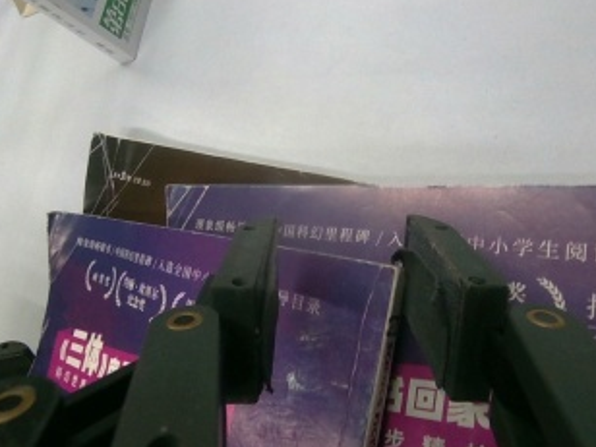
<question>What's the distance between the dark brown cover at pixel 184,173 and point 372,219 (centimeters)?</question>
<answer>Best guess: 10.0 centimetres.</answer>
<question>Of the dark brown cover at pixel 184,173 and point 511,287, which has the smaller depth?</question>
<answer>Looks like point 511,287.</answer>
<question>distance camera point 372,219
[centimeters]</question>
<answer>Close to 11.6 centimetres.</answer>
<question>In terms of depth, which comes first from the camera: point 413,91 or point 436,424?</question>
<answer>Point 436,424 is nearer the lens.</answer>
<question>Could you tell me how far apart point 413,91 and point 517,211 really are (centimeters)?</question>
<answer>Best guess: 5.8 centimetres.</answer>
